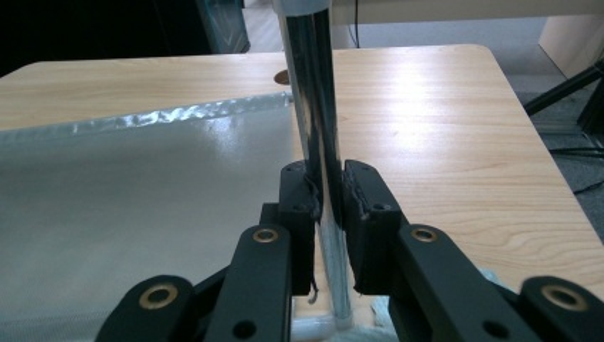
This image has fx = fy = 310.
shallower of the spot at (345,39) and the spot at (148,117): the spot at (148,117)
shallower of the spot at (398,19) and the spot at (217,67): the spot at (217,67)
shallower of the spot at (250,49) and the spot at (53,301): the spot at (53,301)
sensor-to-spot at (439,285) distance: 5.6 cm
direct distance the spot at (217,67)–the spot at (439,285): 47.0 cm
